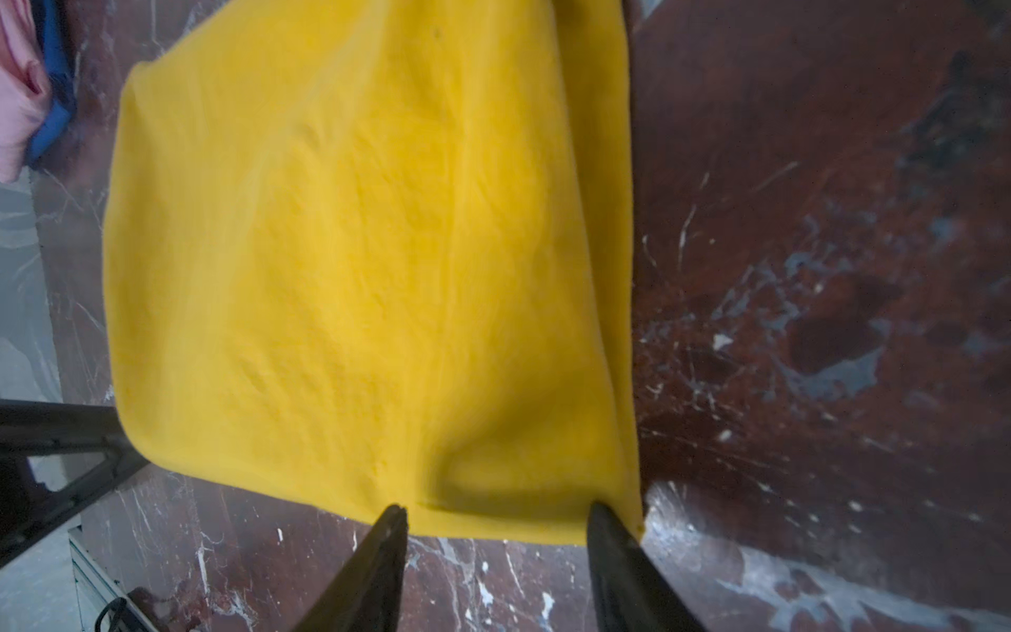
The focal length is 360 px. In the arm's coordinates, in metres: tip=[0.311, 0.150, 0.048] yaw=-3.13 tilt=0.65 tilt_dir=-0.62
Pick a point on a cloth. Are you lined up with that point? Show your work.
Cloth: pixel (370, 209)
Spot straight below the gripper: (525, 481)
Error right in the image: about -0.046 m
Error up in the image: about 0.081 m
Image right, in the arm's axes = (cos(yaw), sin(yaw)) = (cos(-3.13), sin(-3.13)) = (-1.000, -0.012)
Image up, in the arm's axes = (-sin(yaw), cos(yaw)) = (0.012, -1.000)
Move = error right * image right + error up * image up = -0.046 * (-1.000, -0.012) + 0.081 * (0.012, -1.000) = (0.047, -0.080) m
Target = tip + move = (0.311, 0.150) + (0.047, -0.080) = (0.358, 0.070) m
Length of the move = sqrt(0.047^2 + (-0.080)^2) = 0.093 m
Lined up (within 0.02 m)? 0.093 >= 0.02, so no
